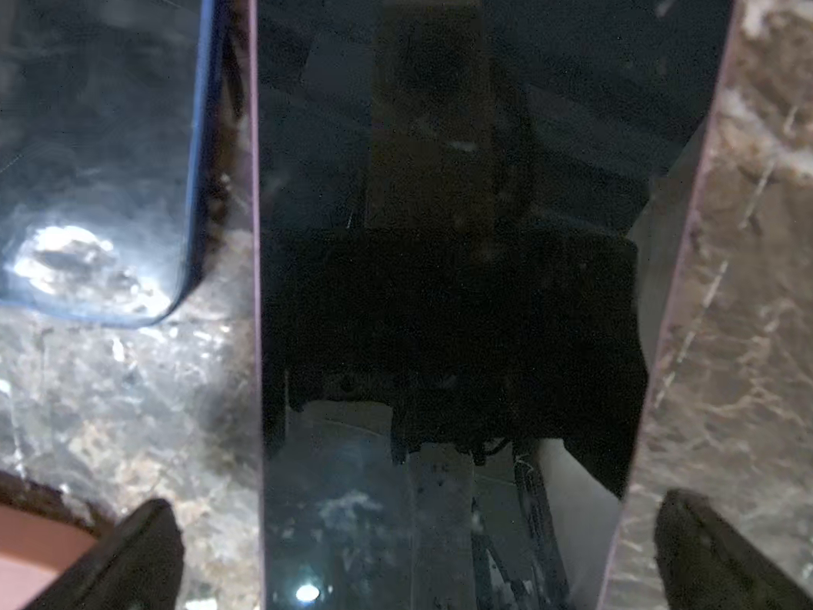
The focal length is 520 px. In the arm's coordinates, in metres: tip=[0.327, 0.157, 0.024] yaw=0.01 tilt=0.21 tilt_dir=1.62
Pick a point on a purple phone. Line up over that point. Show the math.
Purple phone: at (481, 173)
Where the gripper would land: (415, 501)
Error right in the picture ≈ 0.011 m
Error up in the picture ≈ 0.060 m
Picture right, in the arm's axes = (cos(yaw), sin(yaw)) = (cos(0.01), sin(0.01)) = (1.000, 0.010)
Picture up, in the arm's axes = (-sin(yaw), cos(yaw)) = (-0.010, 1.000)
Move = error right * picture right + error up * picture up = 0.011 * (1.000, 0.010) + 0.060 * (-0.010, 1.000) = (0.010, 0.060) m
New position = tip + move = (0.327, 0.157) + (0.010, 0.060) = (0.337, 0.217) m
Length of the move = sqrt(0.010^2 + 0.060^2) = 0.061 m
Lined up to begin with (within 0.02 m)? 0.061 >= 0.02, so no
